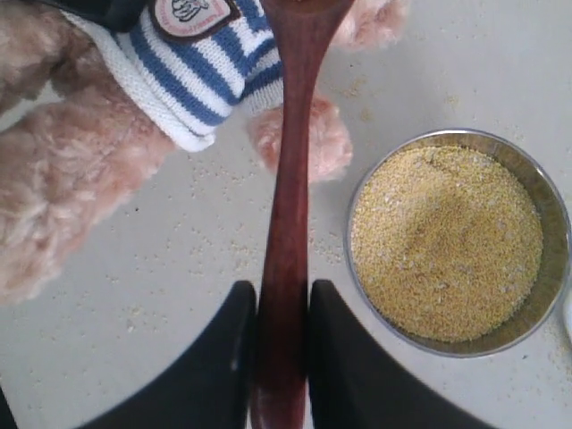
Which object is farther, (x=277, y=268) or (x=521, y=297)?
(x=521, y=297)

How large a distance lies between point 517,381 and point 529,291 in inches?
3.39

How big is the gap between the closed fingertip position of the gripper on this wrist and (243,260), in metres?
0.216

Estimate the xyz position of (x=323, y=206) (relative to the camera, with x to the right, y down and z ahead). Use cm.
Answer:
(3.1, 0.8, 33.8)

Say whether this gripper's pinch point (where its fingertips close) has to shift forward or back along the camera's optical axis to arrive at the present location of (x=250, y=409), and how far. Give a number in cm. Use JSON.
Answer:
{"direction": "back", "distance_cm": 2.2}

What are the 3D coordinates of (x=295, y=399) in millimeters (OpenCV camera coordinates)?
(3, 45, 99)

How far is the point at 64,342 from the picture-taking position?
324 mm

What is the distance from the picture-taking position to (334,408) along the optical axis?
2.86 inches

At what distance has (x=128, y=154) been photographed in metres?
0.203

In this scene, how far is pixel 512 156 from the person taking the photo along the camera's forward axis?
0.284 m

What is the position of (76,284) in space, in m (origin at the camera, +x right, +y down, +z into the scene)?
(-0.154, 0.065, 0.328)

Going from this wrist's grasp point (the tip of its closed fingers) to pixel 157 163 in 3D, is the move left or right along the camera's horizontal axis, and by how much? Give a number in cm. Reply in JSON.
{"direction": "left", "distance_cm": 6.4}

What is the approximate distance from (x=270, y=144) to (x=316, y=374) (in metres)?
0.141

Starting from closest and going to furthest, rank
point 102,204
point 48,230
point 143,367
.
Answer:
1. point 48,230
2. point 102,204
3. point 143,367

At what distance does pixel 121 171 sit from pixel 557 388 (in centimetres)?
34.2

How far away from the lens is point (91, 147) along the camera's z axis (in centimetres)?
19.0

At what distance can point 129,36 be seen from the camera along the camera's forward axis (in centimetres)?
21.3

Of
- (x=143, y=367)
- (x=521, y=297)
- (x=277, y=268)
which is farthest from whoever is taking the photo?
(x=143, y=367)

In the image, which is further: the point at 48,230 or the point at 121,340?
the point at 121,340

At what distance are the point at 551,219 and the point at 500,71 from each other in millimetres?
134

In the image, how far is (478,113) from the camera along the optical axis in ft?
1.142

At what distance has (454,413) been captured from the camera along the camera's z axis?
63 millimetres

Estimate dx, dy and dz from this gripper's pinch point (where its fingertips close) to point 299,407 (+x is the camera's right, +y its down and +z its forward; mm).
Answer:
(4, 16, -20)

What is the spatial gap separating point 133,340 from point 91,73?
20.2 cm

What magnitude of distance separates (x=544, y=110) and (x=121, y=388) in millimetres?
385

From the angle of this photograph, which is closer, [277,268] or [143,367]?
[277,268]

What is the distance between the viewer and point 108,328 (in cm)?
32.6
